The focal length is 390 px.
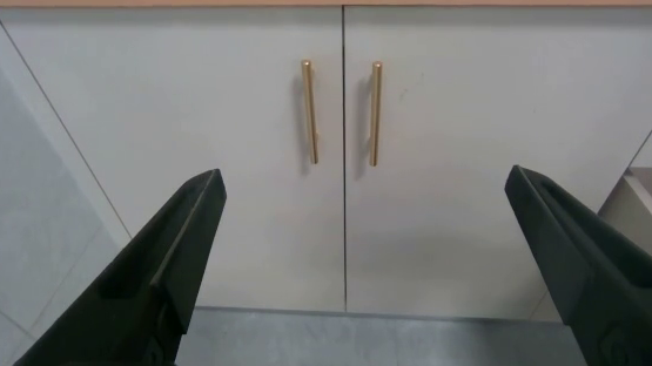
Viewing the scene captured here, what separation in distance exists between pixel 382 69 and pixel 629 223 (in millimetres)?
412

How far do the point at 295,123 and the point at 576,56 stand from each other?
0.327 m

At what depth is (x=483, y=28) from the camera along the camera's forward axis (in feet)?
1.287

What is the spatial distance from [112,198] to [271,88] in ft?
1.156

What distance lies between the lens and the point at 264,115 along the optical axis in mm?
490

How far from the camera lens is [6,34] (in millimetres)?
454

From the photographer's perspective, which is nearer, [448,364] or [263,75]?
[263,75]

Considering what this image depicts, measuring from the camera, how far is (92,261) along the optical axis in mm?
637

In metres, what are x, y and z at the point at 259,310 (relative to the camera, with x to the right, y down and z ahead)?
(-0.165, 0.312, 0.929)

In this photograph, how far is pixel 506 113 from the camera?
45.8 centimetres

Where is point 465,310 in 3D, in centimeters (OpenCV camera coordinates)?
(29.0, 26.6, 77.6)

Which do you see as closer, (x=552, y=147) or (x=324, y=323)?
(x=552, y=147)

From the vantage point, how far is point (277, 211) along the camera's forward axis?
0.610m

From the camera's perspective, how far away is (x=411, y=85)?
443 mm

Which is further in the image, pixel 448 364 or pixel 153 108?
pixel 448 364

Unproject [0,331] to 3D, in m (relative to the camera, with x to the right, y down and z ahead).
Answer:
(-0.415, 0.190, 0.487)

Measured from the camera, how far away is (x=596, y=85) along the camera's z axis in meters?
0.425

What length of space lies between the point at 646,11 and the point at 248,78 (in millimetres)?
418

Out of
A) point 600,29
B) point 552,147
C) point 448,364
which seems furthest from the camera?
point 448,364

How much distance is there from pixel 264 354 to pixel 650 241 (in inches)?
29.25

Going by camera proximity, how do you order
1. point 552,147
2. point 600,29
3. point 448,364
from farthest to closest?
point 448,364, point 552,147, point 600,29

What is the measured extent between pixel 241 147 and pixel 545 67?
38.3 centimetres

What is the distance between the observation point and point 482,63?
1.375 feet
